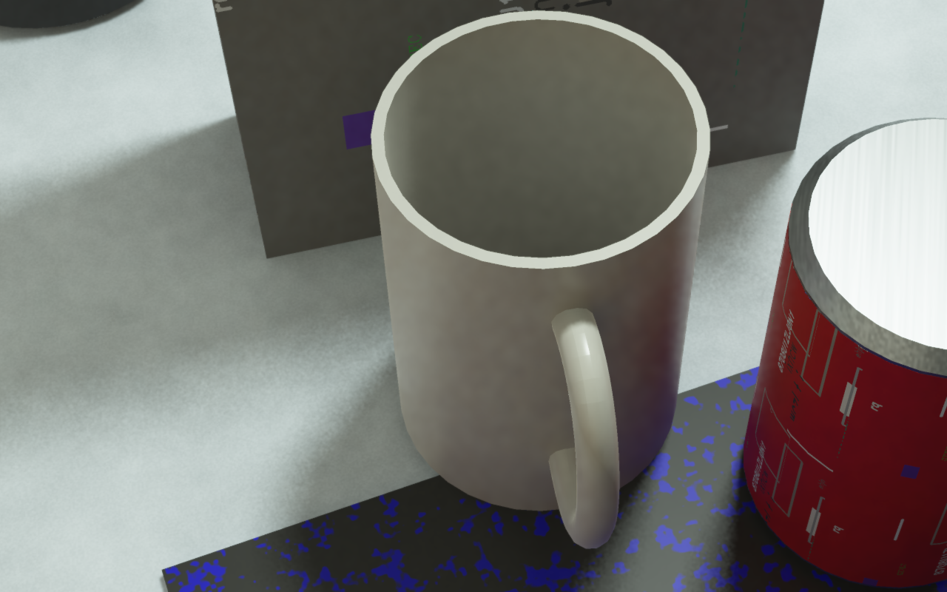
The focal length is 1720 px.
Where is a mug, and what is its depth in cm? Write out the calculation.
Position in the image: (542, 183)
Endpoints: (492, 503), (557, 11)
Apparent size = √((557 - 492)² + (503 - 11)²) = 496 px
Actual size ≈ 13.6 cm
Depth = focal length × actual size / apparent size = 1720 × 13.6 / 496 = 47.2 cm
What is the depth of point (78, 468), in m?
0.488
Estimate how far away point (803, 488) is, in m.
0.433
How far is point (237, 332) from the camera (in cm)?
51.3
